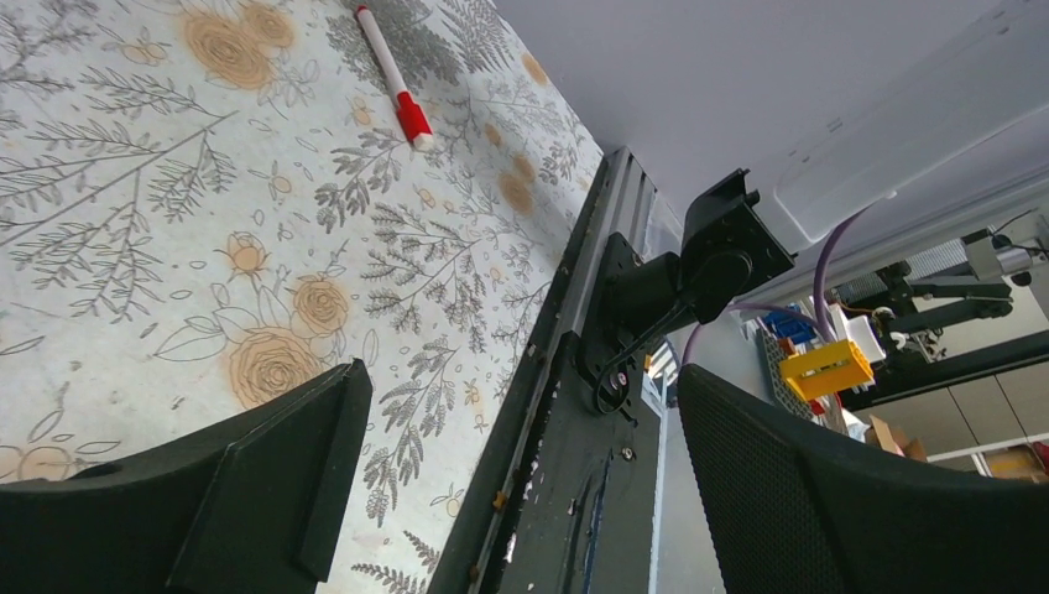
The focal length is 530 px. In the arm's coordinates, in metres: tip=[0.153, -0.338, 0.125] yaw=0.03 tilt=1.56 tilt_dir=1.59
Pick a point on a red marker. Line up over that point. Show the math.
Red marker: at (410, 111)
Going straight down, the gripper lands at: (308, 473)
Gap right in the image ≈ -0.003 m
Gap up in the image ≈ 0.238 m
Image right, in the arm's axes = (cos(yaw), sin(yaw)) = (cos(0.03), sin(0.03)) = (1.000, 0.030)
Image up, in the arm's axes = (-sin(yaw), cos(yaw)) = (-0.030, 1.000)
Move = gap right · image right + gap up · image up = -0.003 · (1.000, 0.030) + 0.238 · (-0.030, 1.000) = (-0.010, 0.238) m
Goal = tip + move = (0.153, -0.338) + (-0.010, 0.238) = (0.143, -0.100) m
Distance to move = √((-0.010)² + 0.238²) = 0.238 m
Lined up already (within 0.02 m)? 0.238 ≥ 0.02, so no
